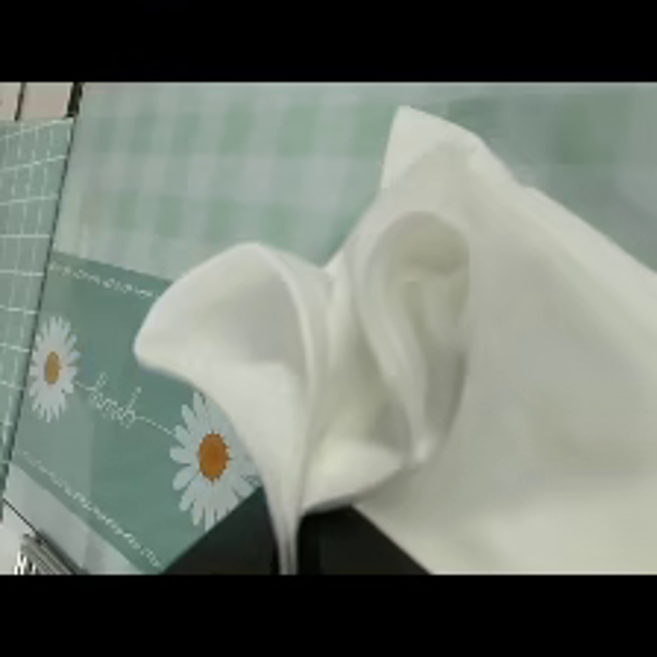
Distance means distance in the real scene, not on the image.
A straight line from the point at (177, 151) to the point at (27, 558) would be 488 mm long.
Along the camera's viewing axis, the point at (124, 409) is 685 mm out.
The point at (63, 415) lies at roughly 778 mm from the camera.
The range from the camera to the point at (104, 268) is 744 mm.
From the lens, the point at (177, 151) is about 665 mm away.
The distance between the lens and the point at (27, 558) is 776 mm.
